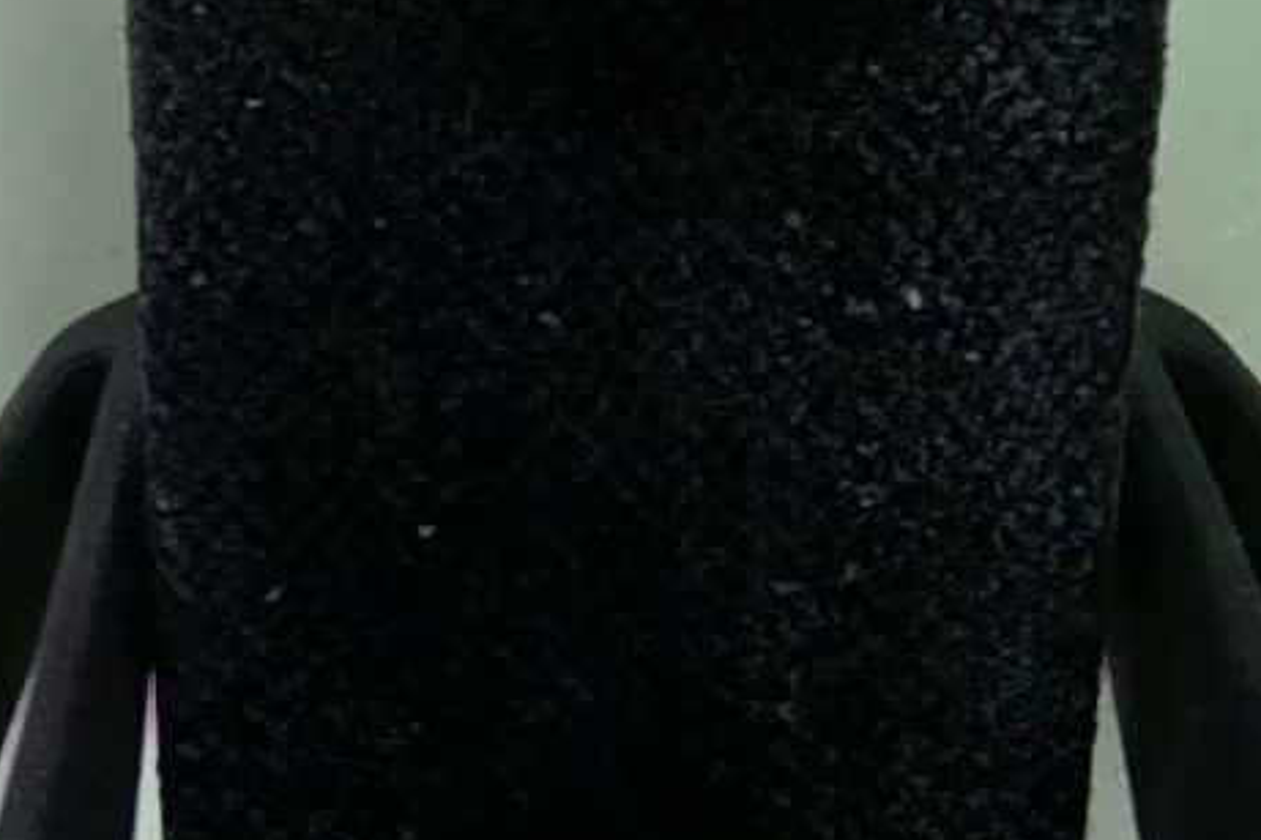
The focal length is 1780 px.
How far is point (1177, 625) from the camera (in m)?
0.10
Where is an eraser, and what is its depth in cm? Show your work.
Position in the image: (633, 253)
Edges: (146, 402), (1125, 402)
Apparent size = 1125 - 146 = 979 px
Physical size ≈ 5.2 cm
Distance from the camera = focal length * physical size / apparent size = 1780 * 5.2 / 979 = 9.5 cm
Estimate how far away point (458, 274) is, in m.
0.09
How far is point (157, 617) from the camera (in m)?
0.10
